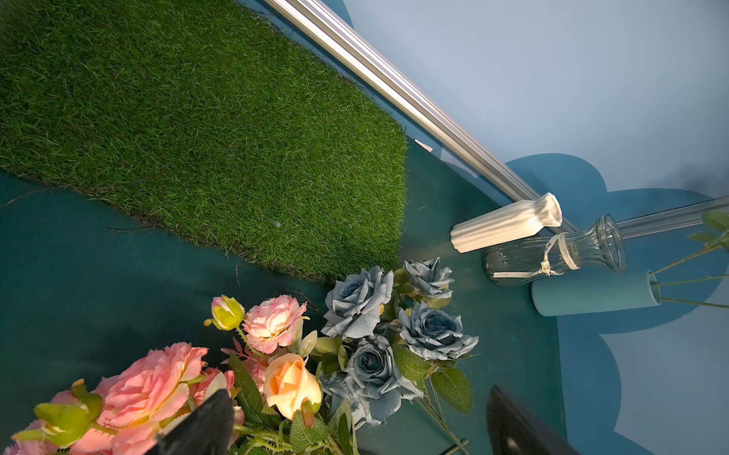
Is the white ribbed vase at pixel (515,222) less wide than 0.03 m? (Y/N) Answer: N
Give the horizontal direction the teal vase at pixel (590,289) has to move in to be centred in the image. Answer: left
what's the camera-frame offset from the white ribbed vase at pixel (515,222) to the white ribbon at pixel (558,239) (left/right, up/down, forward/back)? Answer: right by 0.105 m; down by 0.025 m; forward by 0.043 m
